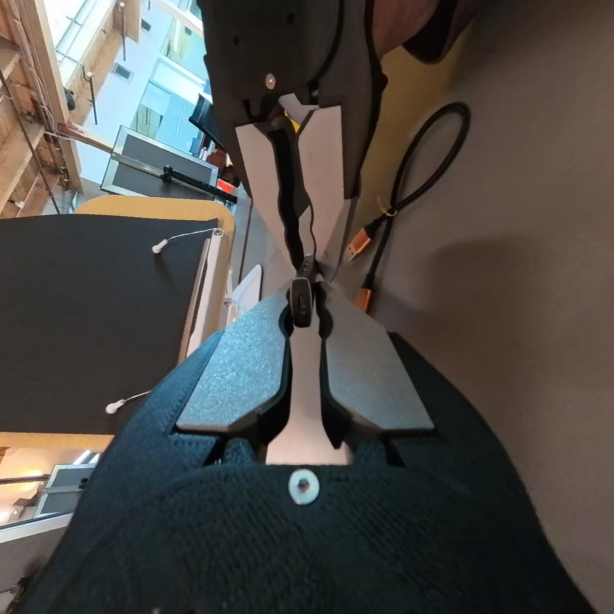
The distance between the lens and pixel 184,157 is 90.1 cm.
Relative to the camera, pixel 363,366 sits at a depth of 8.1 cm.
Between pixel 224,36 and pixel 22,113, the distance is 693.8 cm.
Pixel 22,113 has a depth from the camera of 425.1 cm.
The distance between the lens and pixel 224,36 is 12.1 cm.
